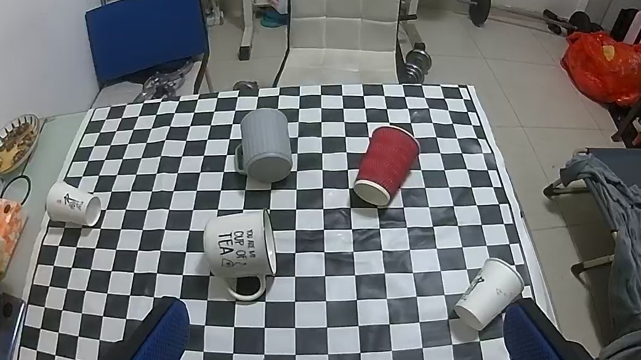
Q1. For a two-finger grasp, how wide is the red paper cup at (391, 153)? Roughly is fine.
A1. 7 centimeters.

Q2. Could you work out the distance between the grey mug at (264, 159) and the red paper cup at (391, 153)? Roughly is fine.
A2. 20 centimeters.

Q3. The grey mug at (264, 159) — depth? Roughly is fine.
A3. 60 centimeters.

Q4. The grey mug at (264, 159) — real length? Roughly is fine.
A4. 13 centimeters.

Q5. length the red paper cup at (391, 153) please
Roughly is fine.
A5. 13 centimeters.

